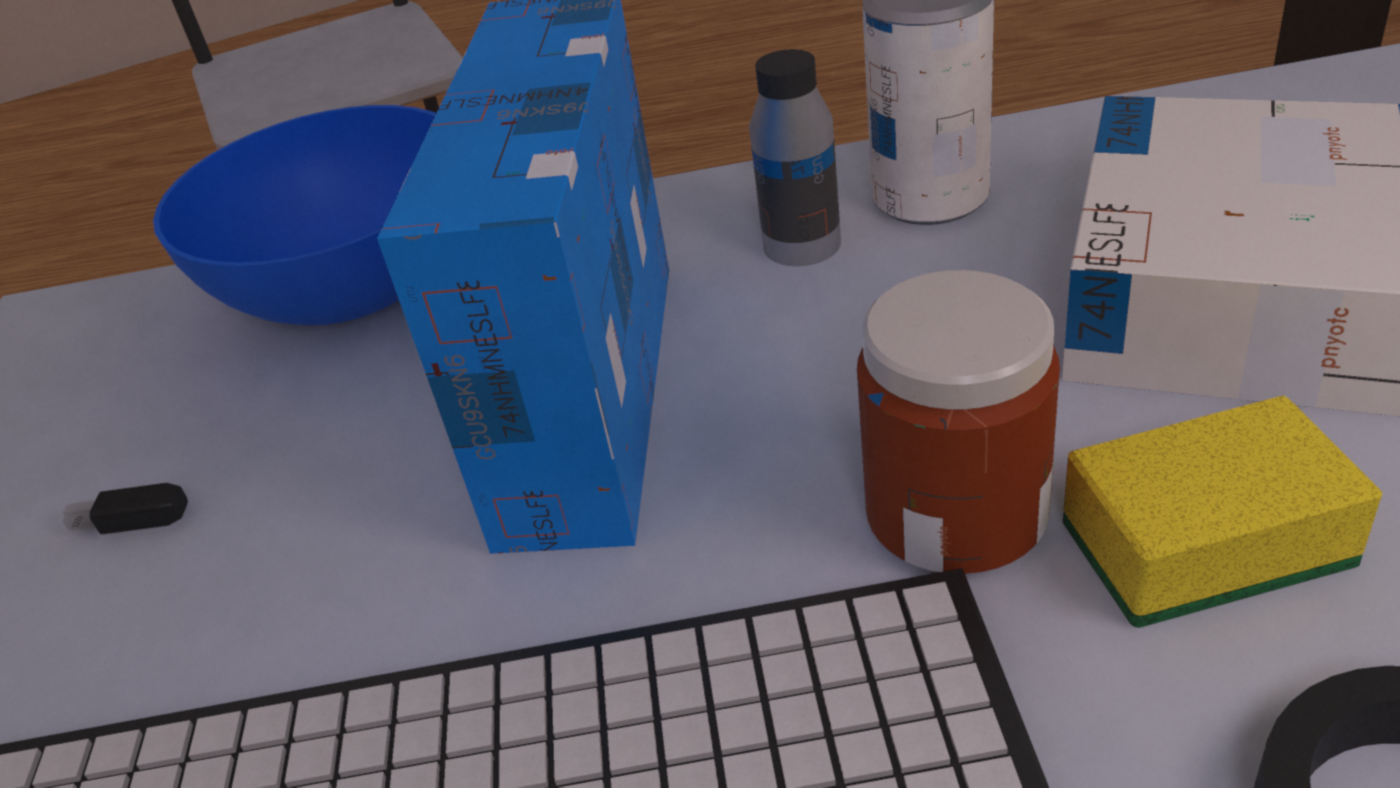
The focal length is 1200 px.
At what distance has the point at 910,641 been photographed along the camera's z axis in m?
0.427

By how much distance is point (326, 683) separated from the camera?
47.0cm

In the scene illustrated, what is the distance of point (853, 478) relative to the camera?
0.518m

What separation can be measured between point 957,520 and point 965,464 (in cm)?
2.9

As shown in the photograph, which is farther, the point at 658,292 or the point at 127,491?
the point at 658,292

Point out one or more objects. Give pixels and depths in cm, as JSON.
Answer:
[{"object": "bowl", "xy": [296, 213], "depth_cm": 72.5}, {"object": "jar", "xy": [958, 419], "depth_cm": 41.5}]

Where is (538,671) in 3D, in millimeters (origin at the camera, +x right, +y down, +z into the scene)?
(-59, 102, 439)

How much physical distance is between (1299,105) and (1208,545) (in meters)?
0.283

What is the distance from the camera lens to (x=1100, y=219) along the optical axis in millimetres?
534

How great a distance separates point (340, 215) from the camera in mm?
731

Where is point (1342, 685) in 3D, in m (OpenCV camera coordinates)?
(0.205, 0.093, 0.382)

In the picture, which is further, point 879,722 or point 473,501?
point 473,501

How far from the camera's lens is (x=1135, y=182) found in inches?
21.77

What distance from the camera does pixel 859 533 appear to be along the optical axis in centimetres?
49.3

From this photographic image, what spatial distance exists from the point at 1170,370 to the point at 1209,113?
0.152 metres

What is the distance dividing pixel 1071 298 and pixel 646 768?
271 mm

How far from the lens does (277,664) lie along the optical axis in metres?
0.481

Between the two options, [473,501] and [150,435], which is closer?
[473,501]
